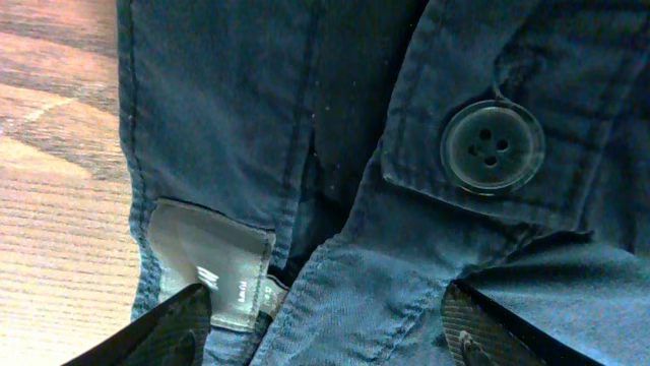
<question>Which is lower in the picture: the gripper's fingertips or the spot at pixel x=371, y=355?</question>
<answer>The spot at pixel x=371, y=355 is lower in the picture.</answer>
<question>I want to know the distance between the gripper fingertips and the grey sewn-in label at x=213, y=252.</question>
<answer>Around 1.3 in, I'd say.</answer>
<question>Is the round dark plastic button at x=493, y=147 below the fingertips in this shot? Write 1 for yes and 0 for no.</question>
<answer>0.</answer>
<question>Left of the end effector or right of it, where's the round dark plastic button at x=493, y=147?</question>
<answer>Looks like right.</answer>
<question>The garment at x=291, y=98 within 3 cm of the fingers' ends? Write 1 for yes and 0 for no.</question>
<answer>0</answer>
